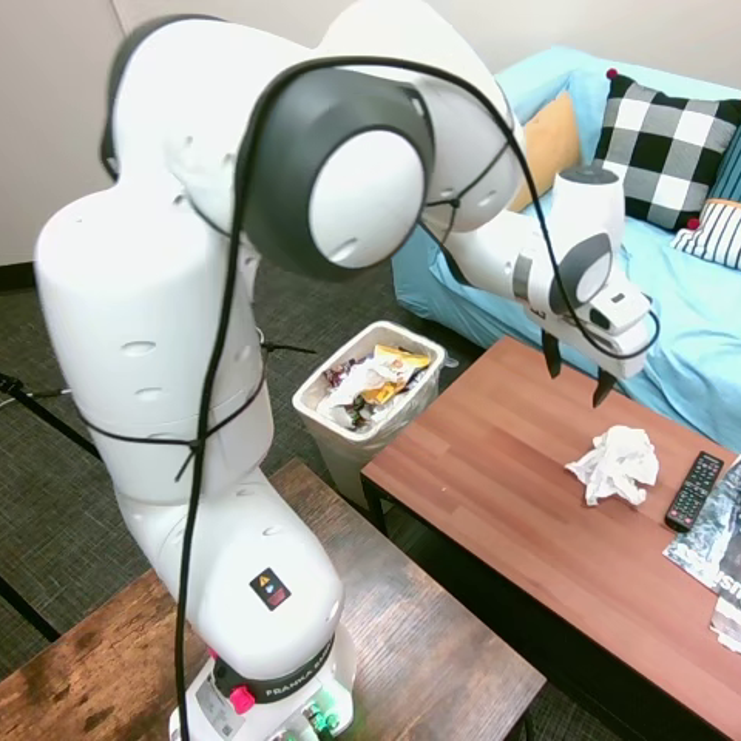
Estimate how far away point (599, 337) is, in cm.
78.8
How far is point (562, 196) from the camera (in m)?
0.665
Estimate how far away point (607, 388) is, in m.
0.857
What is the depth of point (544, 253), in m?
0.640
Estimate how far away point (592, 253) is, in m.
0.643
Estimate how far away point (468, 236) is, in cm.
67.2
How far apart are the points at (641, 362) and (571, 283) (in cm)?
19.7
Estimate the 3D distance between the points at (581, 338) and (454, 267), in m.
0.217
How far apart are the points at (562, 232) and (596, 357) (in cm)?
22.3
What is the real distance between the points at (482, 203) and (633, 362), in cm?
38.8
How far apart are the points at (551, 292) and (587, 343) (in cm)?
19.1
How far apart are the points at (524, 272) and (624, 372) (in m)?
0.218
